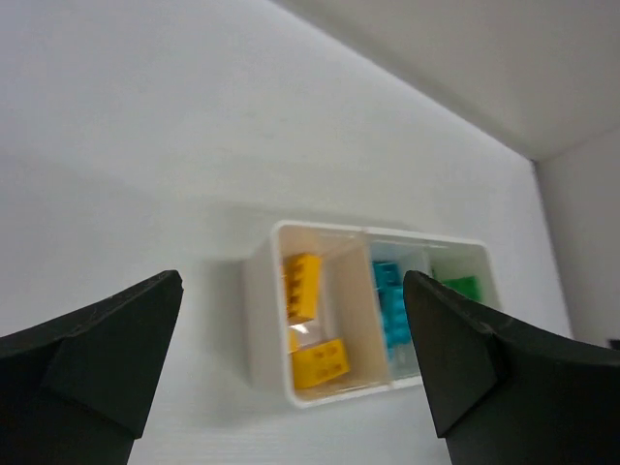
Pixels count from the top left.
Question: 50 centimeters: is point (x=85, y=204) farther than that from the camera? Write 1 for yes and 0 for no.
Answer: 0

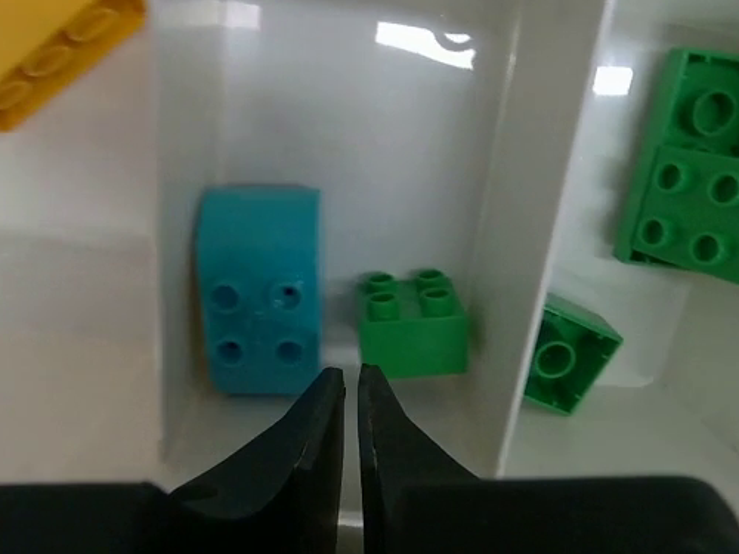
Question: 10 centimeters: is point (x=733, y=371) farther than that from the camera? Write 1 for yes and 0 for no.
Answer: 1

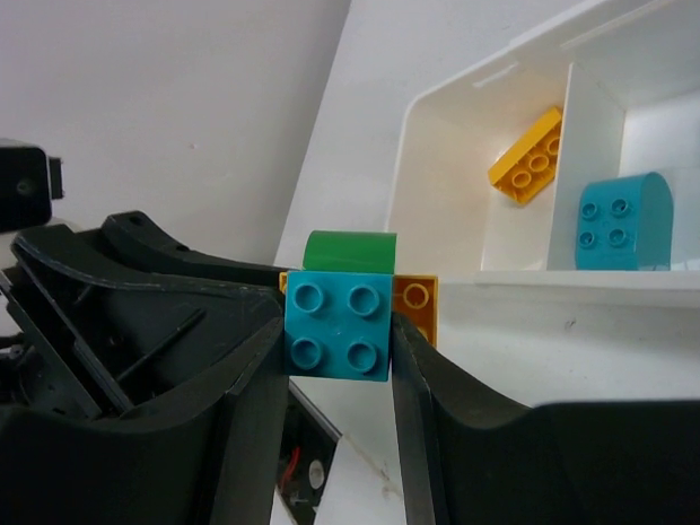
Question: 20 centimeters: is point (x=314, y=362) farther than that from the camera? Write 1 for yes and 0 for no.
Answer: 0

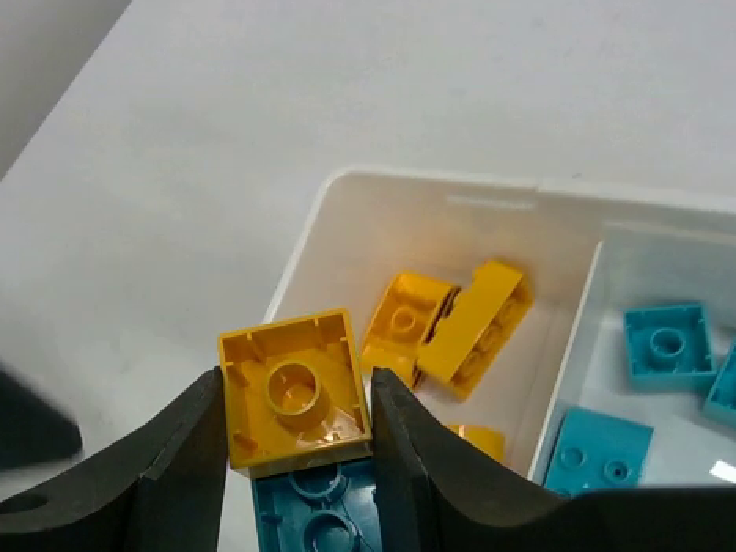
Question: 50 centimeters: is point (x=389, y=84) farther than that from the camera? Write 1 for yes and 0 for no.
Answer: 0

